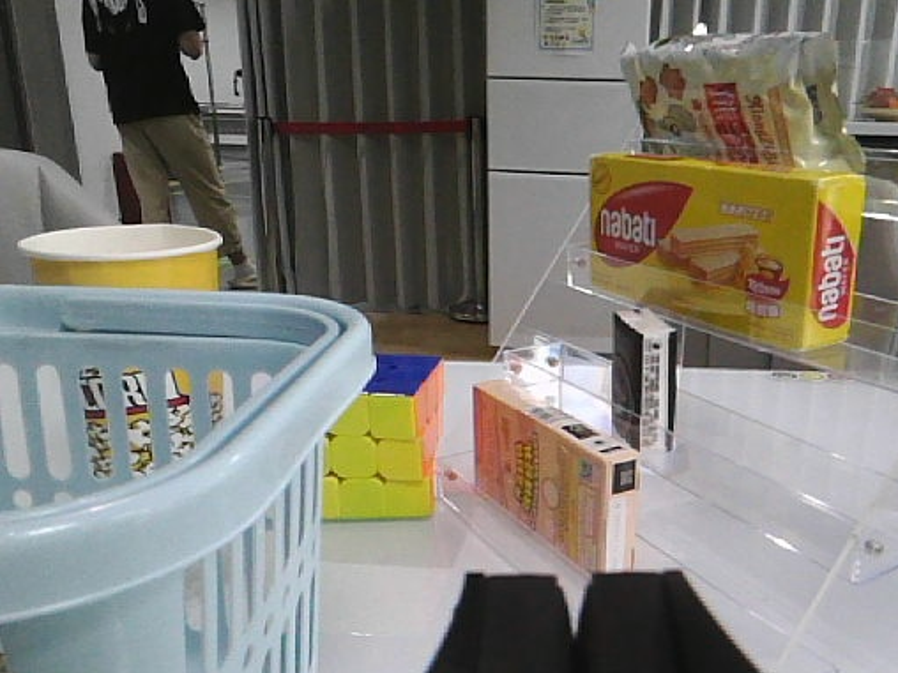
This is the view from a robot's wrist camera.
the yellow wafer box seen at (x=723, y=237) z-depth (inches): 19.3
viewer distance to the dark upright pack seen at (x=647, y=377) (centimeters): 49.2
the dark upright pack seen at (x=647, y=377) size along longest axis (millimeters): 82
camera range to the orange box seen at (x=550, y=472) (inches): 20.4
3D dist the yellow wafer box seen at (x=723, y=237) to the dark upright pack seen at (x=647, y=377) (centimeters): 8.9
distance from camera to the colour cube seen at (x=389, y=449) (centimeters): 56.3
